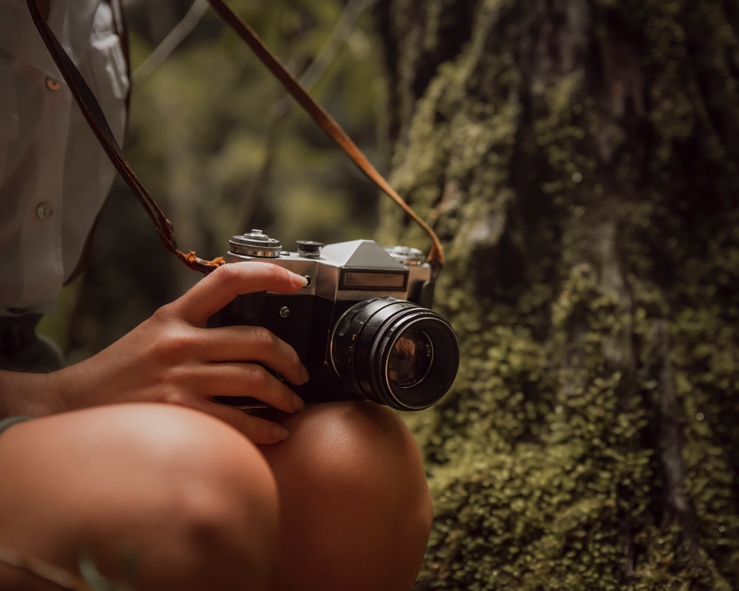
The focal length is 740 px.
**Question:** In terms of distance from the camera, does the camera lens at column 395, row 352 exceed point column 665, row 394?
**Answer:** no

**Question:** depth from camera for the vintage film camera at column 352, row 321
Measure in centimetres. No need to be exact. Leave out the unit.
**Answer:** 41

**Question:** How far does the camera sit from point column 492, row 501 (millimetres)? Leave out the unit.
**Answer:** 510

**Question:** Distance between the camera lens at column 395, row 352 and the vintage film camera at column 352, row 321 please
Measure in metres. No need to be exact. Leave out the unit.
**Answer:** 0.03

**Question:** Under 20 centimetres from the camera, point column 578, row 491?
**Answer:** no

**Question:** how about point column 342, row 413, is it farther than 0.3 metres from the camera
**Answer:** yes

